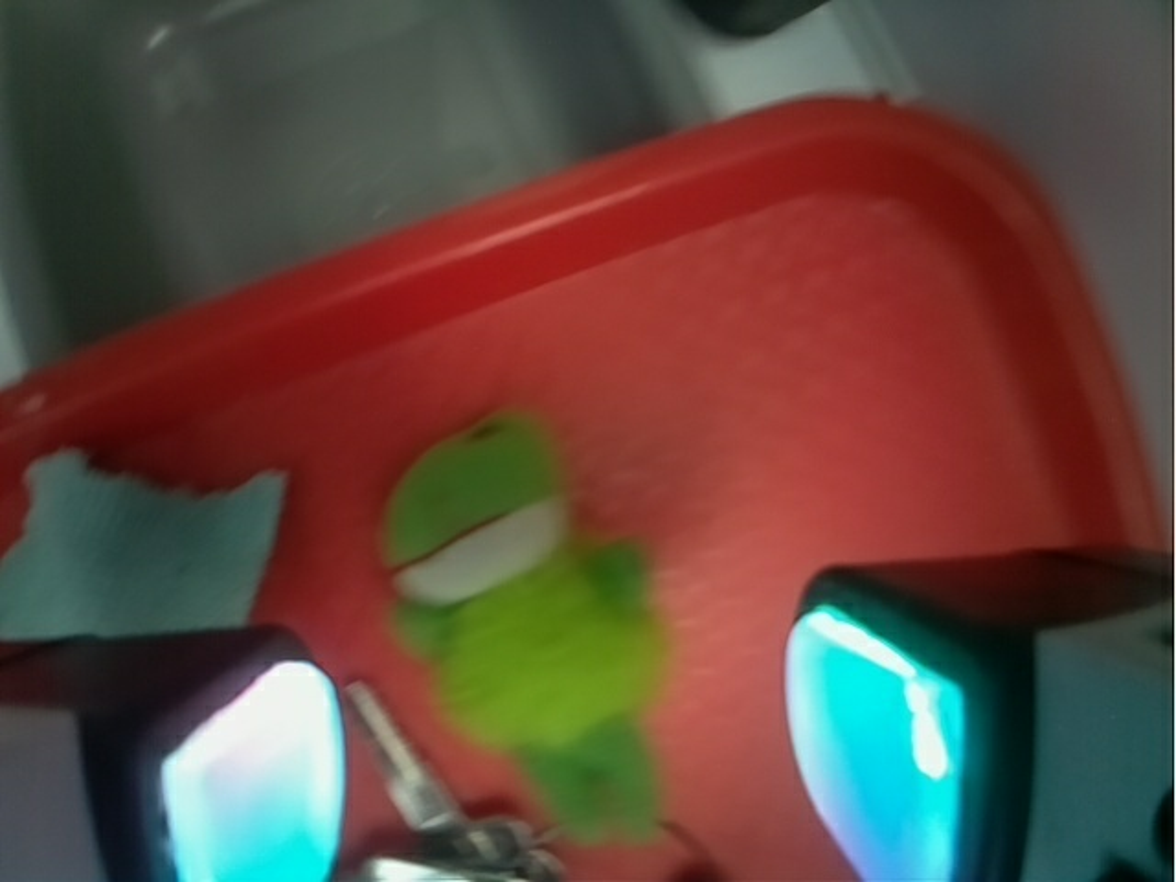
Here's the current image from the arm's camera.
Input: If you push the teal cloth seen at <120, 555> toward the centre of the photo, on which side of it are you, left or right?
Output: left
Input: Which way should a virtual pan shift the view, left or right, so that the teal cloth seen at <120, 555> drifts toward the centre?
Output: left
